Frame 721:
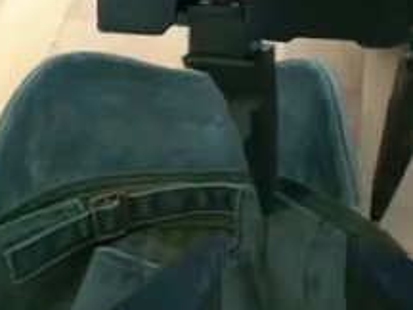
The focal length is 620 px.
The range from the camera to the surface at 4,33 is forty centimetres.
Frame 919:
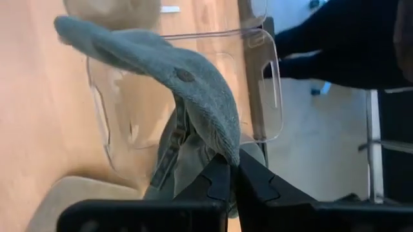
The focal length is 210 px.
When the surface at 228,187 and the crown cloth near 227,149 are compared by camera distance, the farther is the crown cloth near 227,149.
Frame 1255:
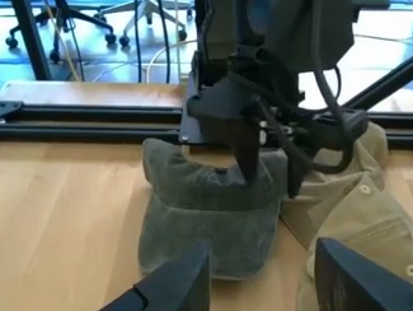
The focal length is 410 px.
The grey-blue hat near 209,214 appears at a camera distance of forty-five centimetres.
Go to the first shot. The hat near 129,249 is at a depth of twenty-nine centimetres.
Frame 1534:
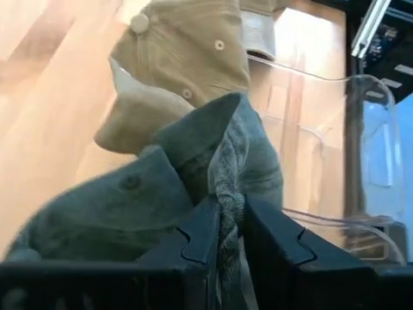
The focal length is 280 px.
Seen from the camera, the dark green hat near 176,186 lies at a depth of fourteen centimetres.
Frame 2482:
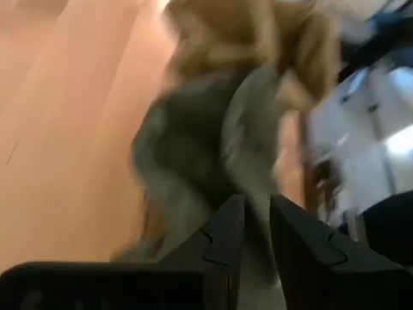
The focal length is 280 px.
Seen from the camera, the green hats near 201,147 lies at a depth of twenty-one centimetres.
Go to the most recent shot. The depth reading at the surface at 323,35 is twenty-eight centimetres.
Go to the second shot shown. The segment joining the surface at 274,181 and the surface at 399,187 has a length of two hundred twenty-one centimetres.
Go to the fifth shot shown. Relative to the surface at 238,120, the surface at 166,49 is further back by twenty-five centimetres.
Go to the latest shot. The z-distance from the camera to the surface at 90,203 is thirty-one centimetres.
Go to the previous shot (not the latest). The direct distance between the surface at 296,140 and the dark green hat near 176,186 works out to twenty-nine centimetres.
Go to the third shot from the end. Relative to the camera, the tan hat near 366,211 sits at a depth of thirty centimetres.
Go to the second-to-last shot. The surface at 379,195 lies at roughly thirty-seven centimetres from the camera.
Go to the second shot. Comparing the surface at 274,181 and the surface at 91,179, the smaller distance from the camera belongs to the surface at 274,181.
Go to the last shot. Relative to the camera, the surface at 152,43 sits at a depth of forty-five centimetres.
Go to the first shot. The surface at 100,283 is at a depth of twenty-seven centimetres.
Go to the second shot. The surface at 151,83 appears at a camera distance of thirty-five centimetres.
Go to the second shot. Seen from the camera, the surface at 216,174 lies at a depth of seven centimetres.
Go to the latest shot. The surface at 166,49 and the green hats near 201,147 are thirty centimetres apart.
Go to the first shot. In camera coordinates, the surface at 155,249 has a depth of thirty centimetres.
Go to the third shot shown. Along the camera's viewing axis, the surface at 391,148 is sixty-two centimetres out.
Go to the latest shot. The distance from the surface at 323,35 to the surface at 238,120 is fifteen centimetres.
